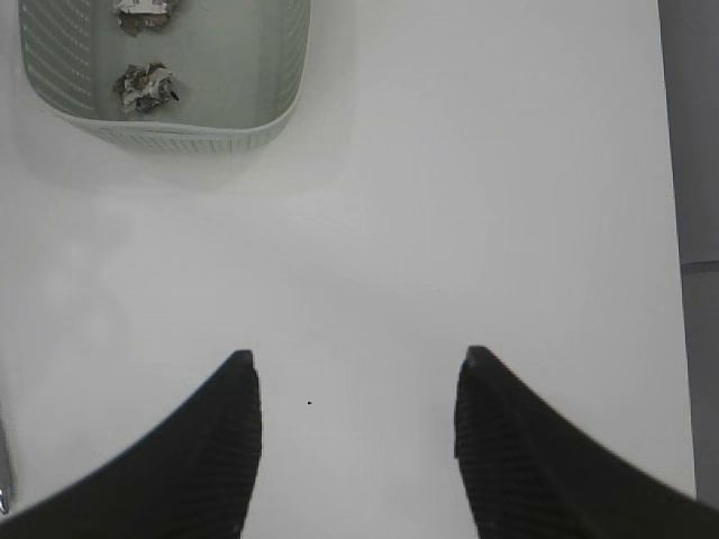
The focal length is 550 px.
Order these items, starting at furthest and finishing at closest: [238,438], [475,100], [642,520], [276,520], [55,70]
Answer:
[475,100], [276,520], [55,70], [238,438], [642,520]

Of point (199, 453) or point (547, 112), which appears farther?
point (547, 112)

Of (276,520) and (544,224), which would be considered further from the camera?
(544,224)

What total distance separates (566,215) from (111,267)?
0.339 metres

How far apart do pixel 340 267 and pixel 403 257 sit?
0.048m

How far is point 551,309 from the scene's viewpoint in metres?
0.427

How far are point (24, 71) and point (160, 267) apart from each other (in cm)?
14.5

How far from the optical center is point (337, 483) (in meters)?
0.388

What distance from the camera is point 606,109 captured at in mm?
450

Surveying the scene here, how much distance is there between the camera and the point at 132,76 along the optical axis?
1.229 feet

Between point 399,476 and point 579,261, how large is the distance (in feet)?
0.700

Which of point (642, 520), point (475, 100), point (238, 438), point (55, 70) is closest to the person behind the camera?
point (642, 520)

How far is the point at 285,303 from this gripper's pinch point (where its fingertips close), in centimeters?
27.7

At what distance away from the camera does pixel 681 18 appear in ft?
1.816

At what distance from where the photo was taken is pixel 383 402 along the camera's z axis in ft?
1.306

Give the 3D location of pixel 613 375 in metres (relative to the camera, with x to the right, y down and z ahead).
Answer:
(0.195, 0.099, 0.430)

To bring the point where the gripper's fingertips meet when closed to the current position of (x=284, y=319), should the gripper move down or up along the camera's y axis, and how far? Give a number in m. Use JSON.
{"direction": "down", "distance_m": 0.025}

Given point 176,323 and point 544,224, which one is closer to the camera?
point 176,323

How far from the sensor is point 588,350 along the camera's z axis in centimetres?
42.9

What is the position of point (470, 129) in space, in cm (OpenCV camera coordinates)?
(8.4, -9.2, 42.9)

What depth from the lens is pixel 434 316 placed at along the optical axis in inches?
16.16

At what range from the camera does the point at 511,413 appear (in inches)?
3.46

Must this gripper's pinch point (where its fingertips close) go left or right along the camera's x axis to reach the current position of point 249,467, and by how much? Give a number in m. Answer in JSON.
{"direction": "left", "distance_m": 0.020}

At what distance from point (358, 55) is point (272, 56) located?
0.065 metres

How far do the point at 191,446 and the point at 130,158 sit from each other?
347 millimetres

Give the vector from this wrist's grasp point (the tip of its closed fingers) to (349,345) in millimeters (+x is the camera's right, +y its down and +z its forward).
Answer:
(-8, 45, 277)

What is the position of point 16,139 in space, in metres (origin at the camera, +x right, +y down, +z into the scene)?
(-0.233, -0.073, 0.374)
